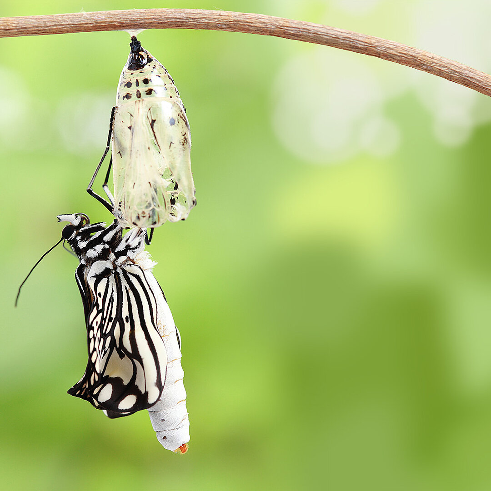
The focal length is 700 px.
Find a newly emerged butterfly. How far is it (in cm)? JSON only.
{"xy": [127, 331], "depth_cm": 9.1}
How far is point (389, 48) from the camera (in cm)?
7.7
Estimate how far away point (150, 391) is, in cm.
8.9
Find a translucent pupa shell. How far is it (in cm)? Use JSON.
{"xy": [150, 145], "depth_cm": 8.0}
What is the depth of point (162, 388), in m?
0.09
